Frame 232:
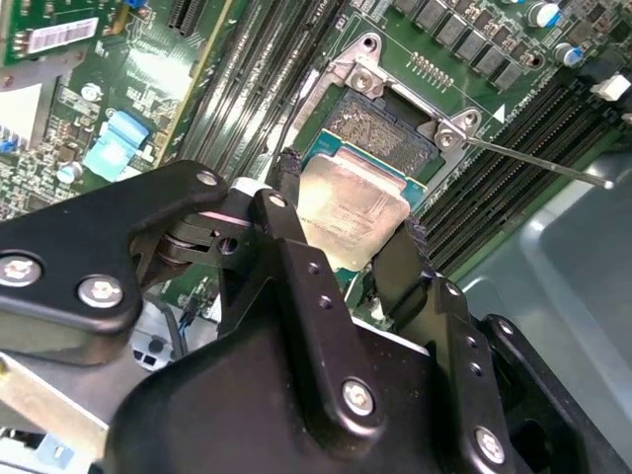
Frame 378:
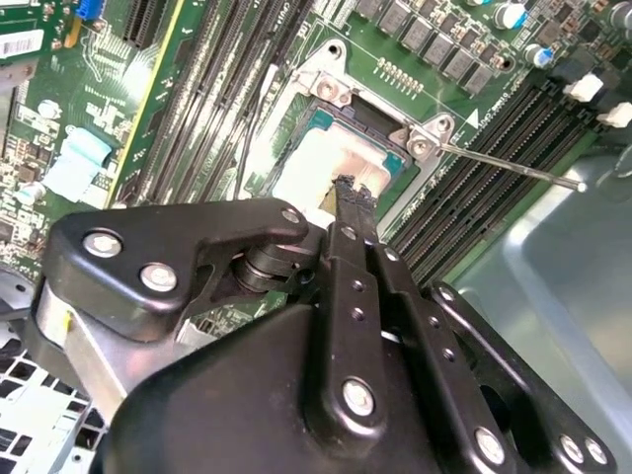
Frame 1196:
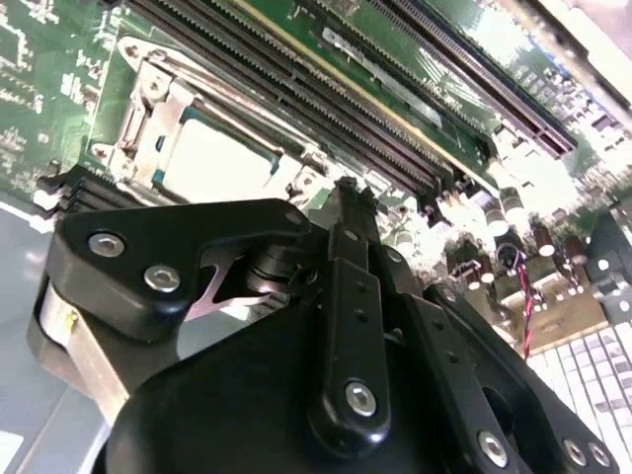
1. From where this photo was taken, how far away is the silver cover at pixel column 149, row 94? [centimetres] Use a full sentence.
The photo places the silver cover at pixel column 149, row 94 at a depth of 14.7 centimetres.
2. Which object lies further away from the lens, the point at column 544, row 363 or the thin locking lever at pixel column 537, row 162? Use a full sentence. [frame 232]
Checking the point at column 544, row 363 against the thin locking lever at pixel column 537, row 162, the farther from the camera turns out to be the thin locking lever at pixel column 537, row 162.
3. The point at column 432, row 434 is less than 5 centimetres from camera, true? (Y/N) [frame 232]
N
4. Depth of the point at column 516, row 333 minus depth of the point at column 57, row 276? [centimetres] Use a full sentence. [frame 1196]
Measured from the camera, the point at column 516, row 333 sits behind the point at column 57, row 276 by 11.8 centimetres.
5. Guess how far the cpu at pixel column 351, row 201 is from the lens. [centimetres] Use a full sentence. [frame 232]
The photo places the cpu at pixel column 351, row 201 at a depth of 14.2 centimetres.
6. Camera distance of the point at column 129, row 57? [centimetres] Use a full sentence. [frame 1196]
From the lens, the point at column 129, row 57 is about 14.2 centimetres away.
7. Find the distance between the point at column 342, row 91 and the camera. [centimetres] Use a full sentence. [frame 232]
The distance between the lens and the point at column 342, row 91 is 16.9 centimetres.
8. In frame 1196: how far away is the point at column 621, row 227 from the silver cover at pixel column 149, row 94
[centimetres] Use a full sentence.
Between the silver cover at pixel column 149, row 94 and the point at column 621, row 227, the distance is 19.1 centimetres.
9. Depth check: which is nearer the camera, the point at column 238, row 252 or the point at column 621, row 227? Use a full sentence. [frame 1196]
Between the point at column 238, row 252 and the point at column 621, row 227, the lens is nearest to the point at column 238, row 252.
